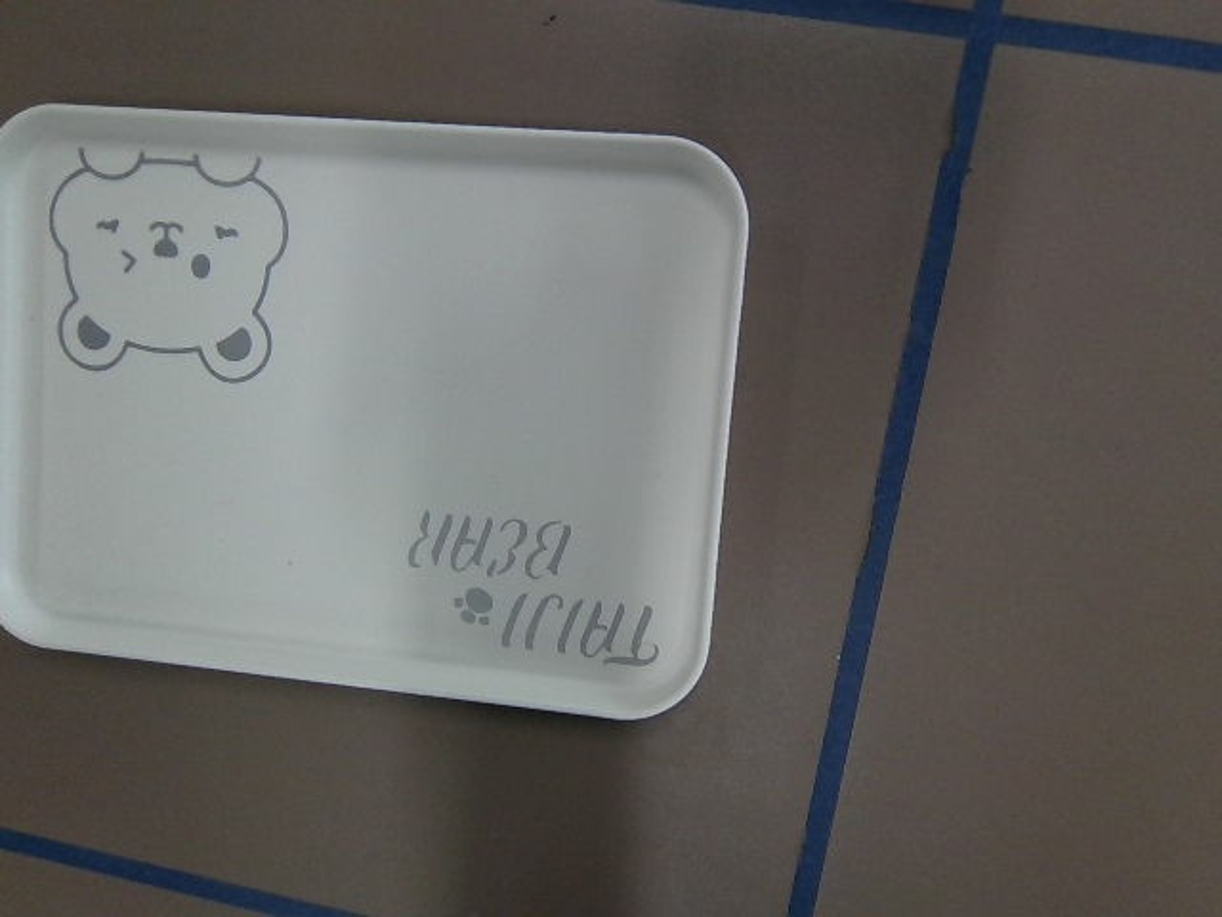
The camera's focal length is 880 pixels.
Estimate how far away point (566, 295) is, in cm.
34.3
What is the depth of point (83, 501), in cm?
37.2
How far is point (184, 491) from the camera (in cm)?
36.8
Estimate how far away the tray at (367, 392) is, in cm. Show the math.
Actual size: about 22.4 cm
Opposite edges: (346, 682), (376, 123)
Size in the image = sqrt((376 - 346)^2 + (682 - 123)^2) = 560 px
Depth = focal length * actual size / size in the image = 880 * 22.4 / 560 = 35.2 cm
